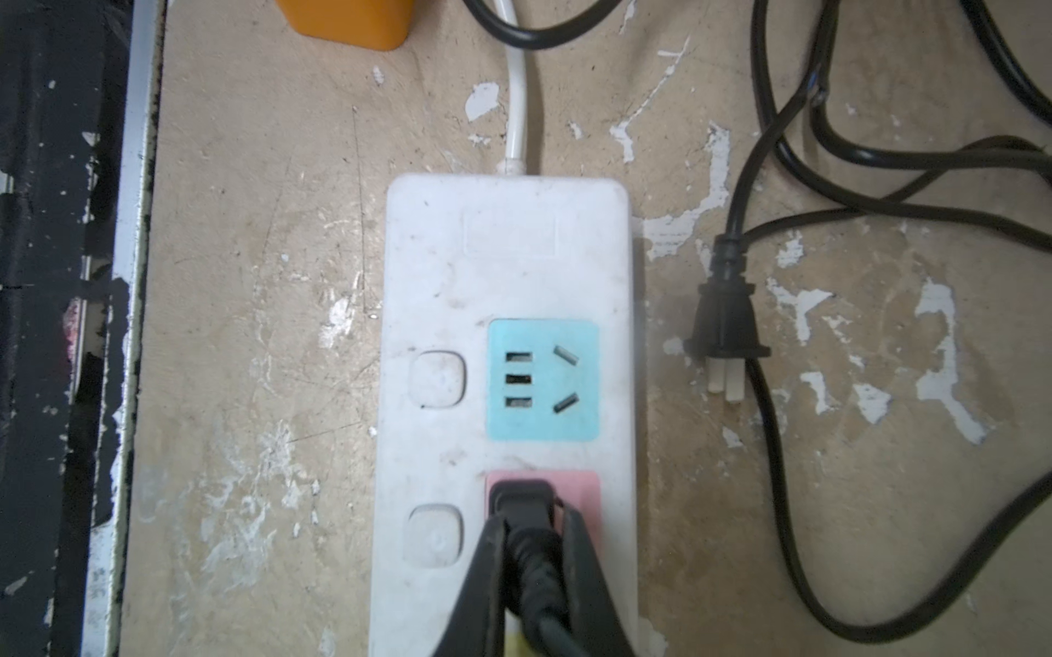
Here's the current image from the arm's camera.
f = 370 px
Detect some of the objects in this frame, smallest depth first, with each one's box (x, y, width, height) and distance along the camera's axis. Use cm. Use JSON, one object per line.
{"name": "white power strip", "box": [369, 175, 269, 482], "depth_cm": 11.0}
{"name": "black power cable", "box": [464, 0, 156, 50], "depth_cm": 11.8}
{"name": "black power cable", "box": [725, 0, 114, 240], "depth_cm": 13.3}

